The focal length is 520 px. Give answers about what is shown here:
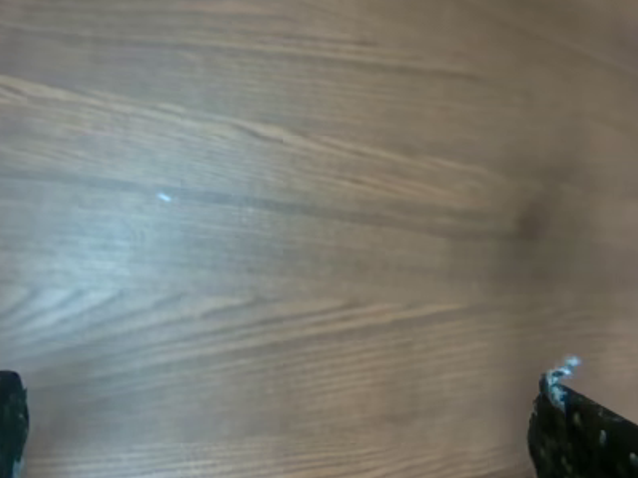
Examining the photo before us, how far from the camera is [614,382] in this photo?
2.360 ft

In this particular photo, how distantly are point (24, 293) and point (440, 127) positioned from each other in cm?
46.0

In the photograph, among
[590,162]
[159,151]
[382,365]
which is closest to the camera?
[159,151]

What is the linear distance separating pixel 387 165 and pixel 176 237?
243 millimetres

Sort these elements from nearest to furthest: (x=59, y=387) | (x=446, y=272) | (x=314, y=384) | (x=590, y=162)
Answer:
(x=59, y=387) → (x=314, y=384) → (x=446, y=272) → (x=590, y=162)

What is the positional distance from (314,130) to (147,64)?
6.68 inches

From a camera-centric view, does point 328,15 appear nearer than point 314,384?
No

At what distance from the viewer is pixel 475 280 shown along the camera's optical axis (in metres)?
0.609

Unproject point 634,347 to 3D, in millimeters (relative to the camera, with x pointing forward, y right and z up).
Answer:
(750, 435, -150)

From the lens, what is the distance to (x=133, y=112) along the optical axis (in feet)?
1.401

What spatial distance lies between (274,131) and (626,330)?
575 mm

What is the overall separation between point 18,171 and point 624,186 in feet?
2.572

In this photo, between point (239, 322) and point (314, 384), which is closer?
point (239, 322)

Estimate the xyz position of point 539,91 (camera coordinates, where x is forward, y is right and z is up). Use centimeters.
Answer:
(70.6, 29.4, 19.7)

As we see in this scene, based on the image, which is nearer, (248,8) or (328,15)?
(248,8)

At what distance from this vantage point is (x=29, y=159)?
0.382 m

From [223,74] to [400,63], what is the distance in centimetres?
21.7

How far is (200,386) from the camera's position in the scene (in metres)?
0.435

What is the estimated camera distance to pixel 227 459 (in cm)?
44.2

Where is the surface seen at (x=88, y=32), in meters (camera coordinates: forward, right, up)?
(0.413, -0.192, 0.172)

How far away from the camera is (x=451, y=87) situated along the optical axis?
2.041 ft

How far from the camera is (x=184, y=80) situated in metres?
0.452

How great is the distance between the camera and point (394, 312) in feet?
1.788
